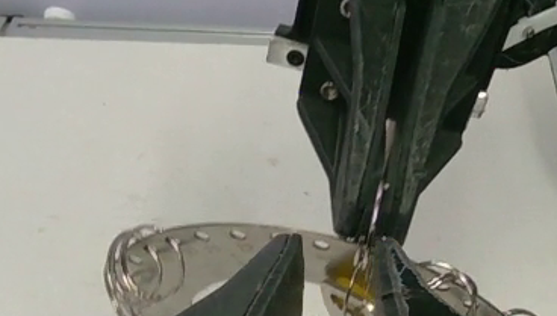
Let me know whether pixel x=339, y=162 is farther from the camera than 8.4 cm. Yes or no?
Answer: yes
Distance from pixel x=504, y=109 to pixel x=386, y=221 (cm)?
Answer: 61.1
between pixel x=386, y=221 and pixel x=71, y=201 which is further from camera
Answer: pixel x=71, y=201
